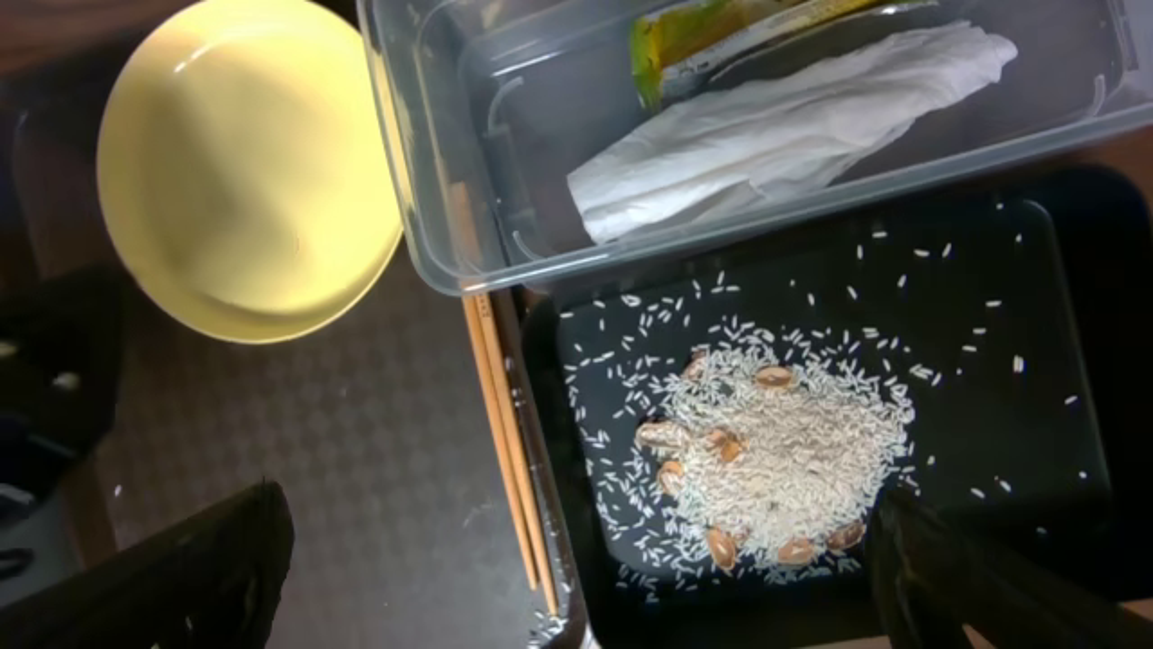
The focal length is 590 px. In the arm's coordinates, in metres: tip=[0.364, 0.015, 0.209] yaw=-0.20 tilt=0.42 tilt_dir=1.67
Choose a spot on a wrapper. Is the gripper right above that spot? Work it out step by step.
Wrapper: pixel (757, 27)
Where the gripper would land: (626, 377)
Offset right in the picture ≈ 0.058 m
Offset up in the picture ≈ 0.165 m
Picture right, in the arm's axes = (cos(yaw), sin(yaw)) = (cos(-0.20), sin(-0.20)) = (0.980, -0.199)
Picture up, in the arm's axes = (-sin(yaw), cos(yaw)) = (0.199, 0.980)
Move = offset right × picture right + offset up × picture up = 0.058 × (0.980, -0.199) + 0.165 × (0.199, 0.980) = (0.090, 0.150) m
New position = tip + move = (0.364, 0.015) + (0.090, 0.150) = (0.454, 0.165) m
Length of the move = √(0.090² + 0.150²) = 0.175 m
Lined up (within 0.02 m)? 0.175 ≥ 0.02, so no
